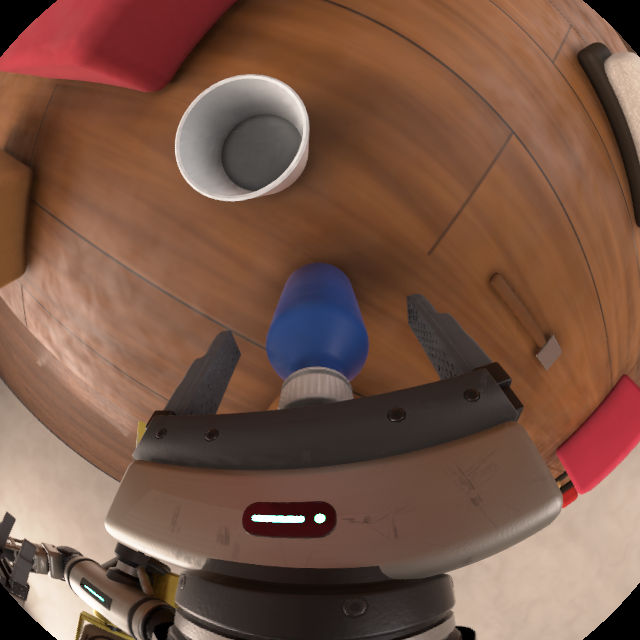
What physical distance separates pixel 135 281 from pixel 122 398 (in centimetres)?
19.2

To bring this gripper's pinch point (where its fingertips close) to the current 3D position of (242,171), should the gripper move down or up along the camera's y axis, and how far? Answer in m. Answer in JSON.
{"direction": "up", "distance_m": 0.101}

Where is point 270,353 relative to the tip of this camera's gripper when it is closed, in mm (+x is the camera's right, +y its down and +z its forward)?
(-23, 12, -36)

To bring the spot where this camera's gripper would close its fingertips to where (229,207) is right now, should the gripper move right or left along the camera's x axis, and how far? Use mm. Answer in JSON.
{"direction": "left", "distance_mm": 63}

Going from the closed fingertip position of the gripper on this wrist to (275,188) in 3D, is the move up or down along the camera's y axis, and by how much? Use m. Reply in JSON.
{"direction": "up", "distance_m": 0.068}

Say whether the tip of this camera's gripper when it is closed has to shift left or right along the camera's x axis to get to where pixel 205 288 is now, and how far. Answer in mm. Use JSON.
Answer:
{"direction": "left", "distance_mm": 91}

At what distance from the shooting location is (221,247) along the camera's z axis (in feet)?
0.559

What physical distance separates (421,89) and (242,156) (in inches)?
5.39

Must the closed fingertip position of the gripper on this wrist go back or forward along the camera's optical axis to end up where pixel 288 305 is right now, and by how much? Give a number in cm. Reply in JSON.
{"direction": "back", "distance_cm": 3.6}

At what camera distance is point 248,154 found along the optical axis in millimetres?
132

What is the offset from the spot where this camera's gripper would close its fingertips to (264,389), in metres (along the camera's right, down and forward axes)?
(-0.054, 0.064, 0.082)

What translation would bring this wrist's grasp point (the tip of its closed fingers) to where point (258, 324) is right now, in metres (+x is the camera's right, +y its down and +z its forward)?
(-0.050, -0.001, 0.048)

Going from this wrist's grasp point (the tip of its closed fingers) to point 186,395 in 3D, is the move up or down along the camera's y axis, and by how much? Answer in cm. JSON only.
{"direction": "down", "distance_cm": 3.0}

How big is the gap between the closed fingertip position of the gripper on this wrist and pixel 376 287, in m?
0.062

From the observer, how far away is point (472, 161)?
0.136 metres

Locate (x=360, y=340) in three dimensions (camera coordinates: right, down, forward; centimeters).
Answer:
(1.8, 0.9, 11.2)

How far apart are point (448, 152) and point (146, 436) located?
0.231m

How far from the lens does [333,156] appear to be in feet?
0.464

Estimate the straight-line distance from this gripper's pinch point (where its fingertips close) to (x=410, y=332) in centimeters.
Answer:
9.4

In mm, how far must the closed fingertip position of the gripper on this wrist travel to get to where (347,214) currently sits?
80
